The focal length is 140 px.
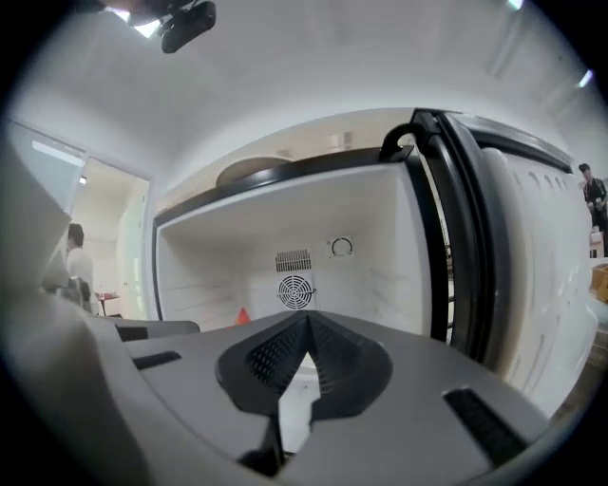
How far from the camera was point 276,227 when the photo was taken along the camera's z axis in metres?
0.239

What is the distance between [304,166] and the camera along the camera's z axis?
0.432 feet

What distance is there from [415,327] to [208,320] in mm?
362

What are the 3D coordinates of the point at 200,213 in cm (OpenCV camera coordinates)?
(-13.8, -3.7, 15.9)

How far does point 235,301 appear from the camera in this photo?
13.62 inches

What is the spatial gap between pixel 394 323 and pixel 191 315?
1.147 feet

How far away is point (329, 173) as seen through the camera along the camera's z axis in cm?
12.7

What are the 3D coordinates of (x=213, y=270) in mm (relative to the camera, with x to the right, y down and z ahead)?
(-221, 66, 298)

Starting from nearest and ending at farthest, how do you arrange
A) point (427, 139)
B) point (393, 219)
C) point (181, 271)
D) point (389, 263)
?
point (427, 139) < point (393, 219) < point (389, 263) < point (181, 271)

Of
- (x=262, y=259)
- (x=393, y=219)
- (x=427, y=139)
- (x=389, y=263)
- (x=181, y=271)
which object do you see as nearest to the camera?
(x=427, y=139)

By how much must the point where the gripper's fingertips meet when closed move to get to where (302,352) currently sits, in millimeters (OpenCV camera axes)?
(3, 35, -9)

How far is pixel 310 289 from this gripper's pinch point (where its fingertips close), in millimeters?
222

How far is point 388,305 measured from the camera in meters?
0.183

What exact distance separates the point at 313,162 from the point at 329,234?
0.687ft

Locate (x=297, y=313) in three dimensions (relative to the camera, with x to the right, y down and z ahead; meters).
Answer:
(-0.007, 0.052, 0.098)

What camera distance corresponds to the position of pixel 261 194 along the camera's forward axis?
5.54 inches

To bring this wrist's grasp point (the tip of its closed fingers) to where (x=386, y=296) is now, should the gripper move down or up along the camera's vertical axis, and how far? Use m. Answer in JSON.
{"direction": "down", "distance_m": 0.028}

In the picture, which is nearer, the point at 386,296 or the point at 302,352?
the point at 302,352

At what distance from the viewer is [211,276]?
289 mm

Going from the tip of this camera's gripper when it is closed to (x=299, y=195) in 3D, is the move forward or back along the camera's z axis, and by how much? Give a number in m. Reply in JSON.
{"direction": "forward", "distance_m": 0.043}

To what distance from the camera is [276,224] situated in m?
0.228

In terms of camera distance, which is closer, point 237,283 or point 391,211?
point 391,211

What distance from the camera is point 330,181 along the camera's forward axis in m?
0.130

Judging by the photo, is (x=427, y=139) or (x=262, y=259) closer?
(x=427, y=139)

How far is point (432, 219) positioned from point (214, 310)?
404mm

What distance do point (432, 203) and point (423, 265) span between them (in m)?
0.054
